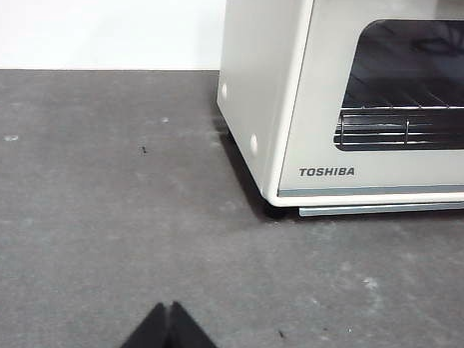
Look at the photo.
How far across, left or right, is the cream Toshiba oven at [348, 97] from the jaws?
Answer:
11.6 centimetres to the right
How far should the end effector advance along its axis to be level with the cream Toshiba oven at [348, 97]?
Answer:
~19.9 centimetres
